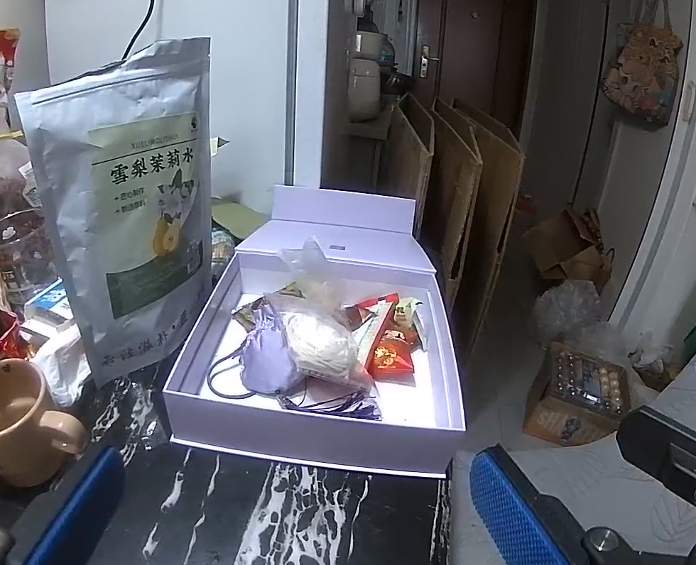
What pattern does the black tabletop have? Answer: It has white, marble-like veins and streaks running across the black surface.
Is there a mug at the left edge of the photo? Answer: Yes, a tan one.
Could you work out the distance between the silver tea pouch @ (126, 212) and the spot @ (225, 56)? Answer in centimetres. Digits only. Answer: 38.2
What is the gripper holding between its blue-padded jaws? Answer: Nothing; the jaws are open and empty.
